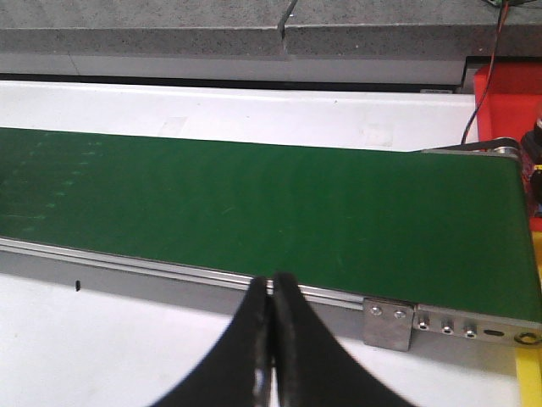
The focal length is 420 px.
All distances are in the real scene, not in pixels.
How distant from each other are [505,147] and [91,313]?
399 mm

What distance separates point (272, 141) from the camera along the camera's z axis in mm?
523

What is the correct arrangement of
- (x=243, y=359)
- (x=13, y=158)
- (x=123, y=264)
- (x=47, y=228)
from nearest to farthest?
(x=243, y=359) → (x=123, y=264) → (x=47, y=228) → (x=13, y=158)

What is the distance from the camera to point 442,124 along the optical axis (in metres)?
0.495

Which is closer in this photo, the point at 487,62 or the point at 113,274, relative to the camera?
the point at 113,274

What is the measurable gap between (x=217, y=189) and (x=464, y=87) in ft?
1.153

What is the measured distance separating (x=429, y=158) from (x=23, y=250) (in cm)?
37.1

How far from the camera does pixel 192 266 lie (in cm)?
32.5

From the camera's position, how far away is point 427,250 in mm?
302

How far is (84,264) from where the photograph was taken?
0.372 metres

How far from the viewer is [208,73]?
0.620m

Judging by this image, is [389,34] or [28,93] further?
[28,93]

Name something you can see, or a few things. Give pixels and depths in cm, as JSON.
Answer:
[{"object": "yellow strip", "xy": [528, 373], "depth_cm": 28.1}]

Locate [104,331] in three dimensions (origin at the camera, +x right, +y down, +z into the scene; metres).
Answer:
(-0.148, 0.124, 0.380)

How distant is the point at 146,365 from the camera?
35.1 centimetres

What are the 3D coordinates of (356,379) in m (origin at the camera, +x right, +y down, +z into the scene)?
(0.014, 0.029, 0.066)

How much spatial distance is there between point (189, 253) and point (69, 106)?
44.4 cm

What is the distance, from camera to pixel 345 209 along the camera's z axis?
0.340m
